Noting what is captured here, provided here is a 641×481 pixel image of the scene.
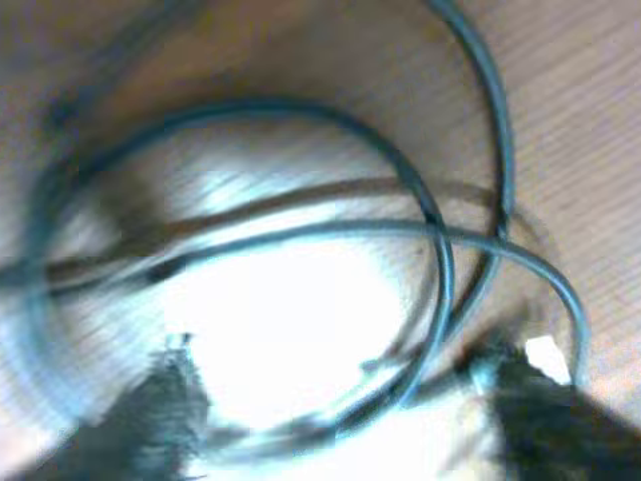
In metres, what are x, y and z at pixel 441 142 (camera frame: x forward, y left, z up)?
(0.131, -0.037, 0.030)

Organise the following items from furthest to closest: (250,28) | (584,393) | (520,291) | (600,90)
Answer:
(584,393) > (520,291) > (600,90) > (250,28)

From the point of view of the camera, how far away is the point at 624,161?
0.14 metres

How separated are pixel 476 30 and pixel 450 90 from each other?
0.02 m

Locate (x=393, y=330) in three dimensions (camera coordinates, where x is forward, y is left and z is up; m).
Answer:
(0.154, -0.026, -0.032)

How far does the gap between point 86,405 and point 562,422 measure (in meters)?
0.14

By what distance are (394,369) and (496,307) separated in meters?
0.04

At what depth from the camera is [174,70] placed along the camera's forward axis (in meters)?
0.11

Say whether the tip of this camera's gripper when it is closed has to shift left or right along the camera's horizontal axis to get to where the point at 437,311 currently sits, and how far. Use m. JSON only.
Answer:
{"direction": "right", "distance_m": 0.039}

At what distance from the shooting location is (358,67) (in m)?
0.12

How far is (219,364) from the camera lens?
5.84 inches

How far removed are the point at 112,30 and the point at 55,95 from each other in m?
0.02

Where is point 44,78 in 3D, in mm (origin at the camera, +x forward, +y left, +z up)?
(110, 69, 41)

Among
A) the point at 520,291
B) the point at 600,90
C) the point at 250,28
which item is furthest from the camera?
the point at 520,291

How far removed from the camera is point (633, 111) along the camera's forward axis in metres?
0.14

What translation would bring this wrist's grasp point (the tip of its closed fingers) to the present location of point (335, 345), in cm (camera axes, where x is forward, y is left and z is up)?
(5.7, -0.3, -0.2)

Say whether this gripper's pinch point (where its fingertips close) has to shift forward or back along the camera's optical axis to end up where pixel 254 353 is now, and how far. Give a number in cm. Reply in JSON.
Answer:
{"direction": "forward", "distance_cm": 5.4}

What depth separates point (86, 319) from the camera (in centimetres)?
13.5

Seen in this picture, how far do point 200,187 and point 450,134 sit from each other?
76 millimetres

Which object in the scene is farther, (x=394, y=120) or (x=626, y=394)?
(x=626, y=394)

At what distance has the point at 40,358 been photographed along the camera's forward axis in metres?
0.14

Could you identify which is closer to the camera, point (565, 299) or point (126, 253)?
point (126, 253)

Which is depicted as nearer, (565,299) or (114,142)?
(114,142)

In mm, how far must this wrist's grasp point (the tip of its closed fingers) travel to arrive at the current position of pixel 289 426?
78

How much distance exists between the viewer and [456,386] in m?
0.17

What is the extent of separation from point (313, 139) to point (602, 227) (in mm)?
109

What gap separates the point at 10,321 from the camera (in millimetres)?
132
